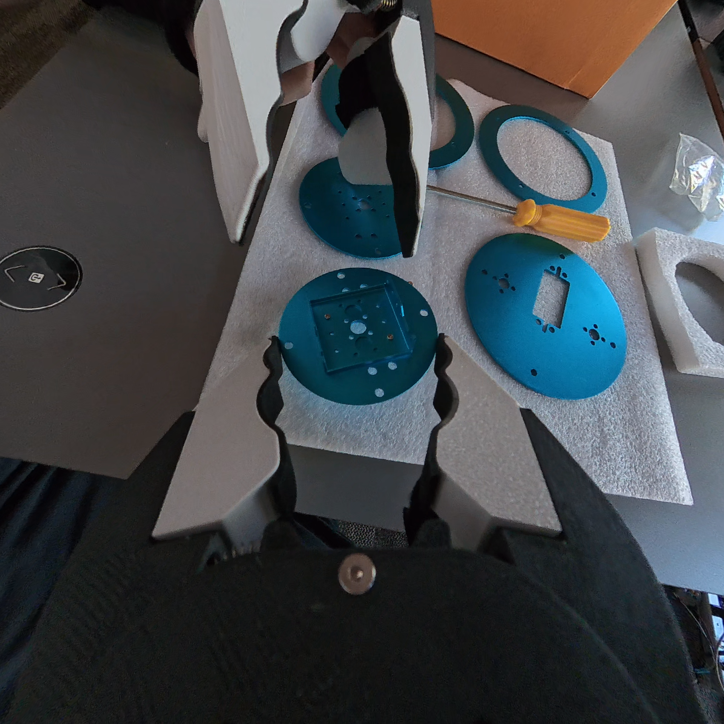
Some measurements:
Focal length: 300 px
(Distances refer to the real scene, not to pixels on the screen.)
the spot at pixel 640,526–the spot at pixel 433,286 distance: 18 cm
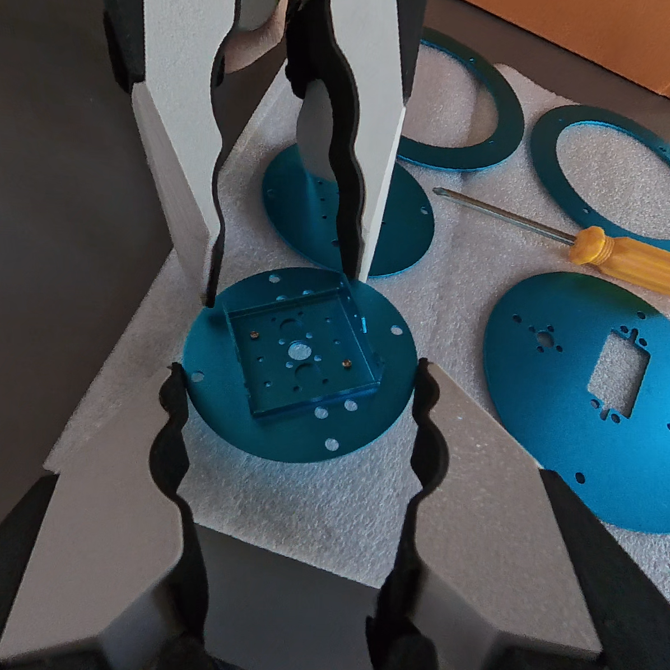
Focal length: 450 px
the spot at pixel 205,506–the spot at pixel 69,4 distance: 25 cm
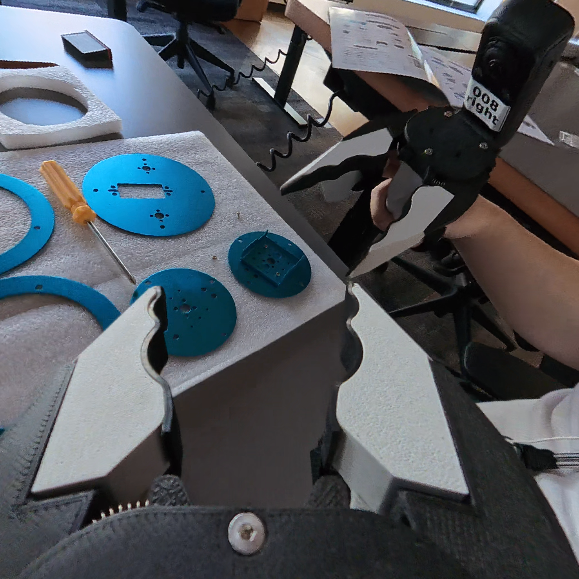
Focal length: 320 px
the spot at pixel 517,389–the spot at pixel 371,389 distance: 49 cm
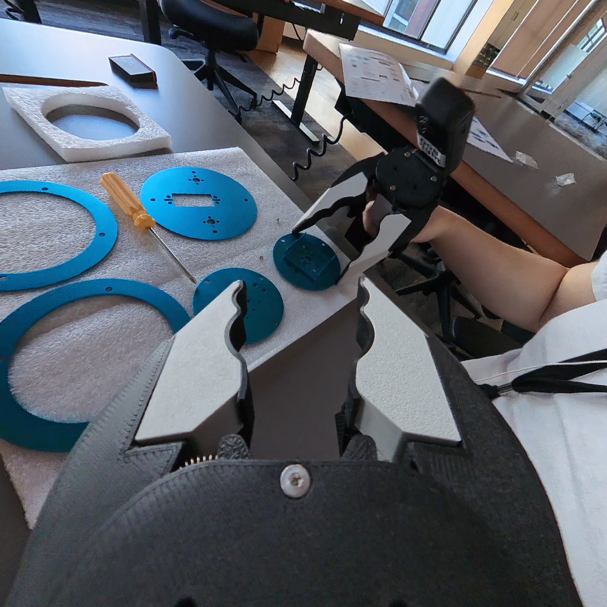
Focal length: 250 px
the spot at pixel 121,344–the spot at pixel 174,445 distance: 16 cm
